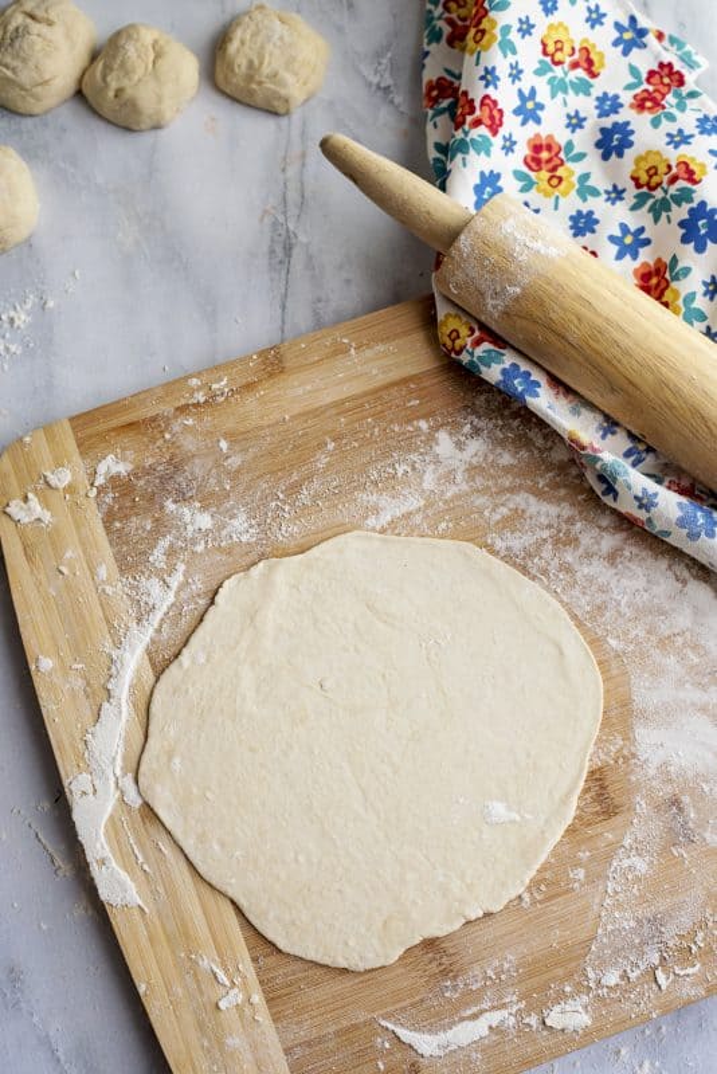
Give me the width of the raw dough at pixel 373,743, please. 0.210 metres
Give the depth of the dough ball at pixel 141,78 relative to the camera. 0.759 metres
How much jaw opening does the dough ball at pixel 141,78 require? 0.059 metres
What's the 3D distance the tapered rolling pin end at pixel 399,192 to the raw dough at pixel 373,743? 0.254 metres
